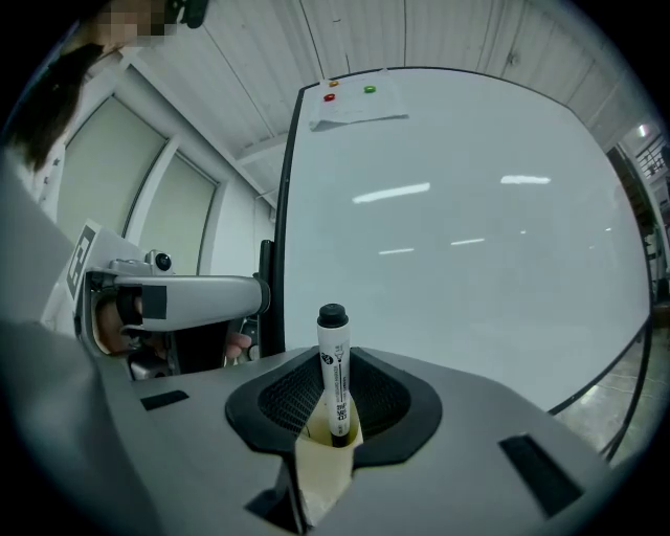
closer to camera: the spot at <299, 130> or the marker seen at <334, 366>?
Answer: marker seen at <334, 366>
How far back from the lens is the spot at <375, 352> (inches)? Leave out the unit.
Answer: 3.7
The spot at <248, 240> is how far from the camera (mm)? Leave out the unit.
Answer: 2093
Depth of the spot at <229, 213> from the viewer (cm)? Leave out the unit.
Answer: 177.0
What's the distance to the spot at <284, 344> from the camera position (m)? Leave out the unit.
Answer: 0.204
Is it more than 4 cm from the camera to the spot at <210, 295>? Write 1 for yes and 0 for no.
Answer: 1
